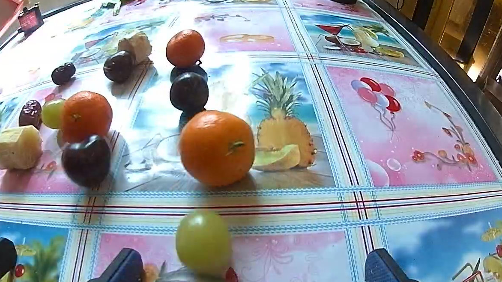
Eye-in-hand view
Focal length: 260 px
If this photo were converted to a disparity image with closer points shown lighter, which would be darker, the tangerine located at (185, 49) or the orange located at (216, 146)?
the tangerine
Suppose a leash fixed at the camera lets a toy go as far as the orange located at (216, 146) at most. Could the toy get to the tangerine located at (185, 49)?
no
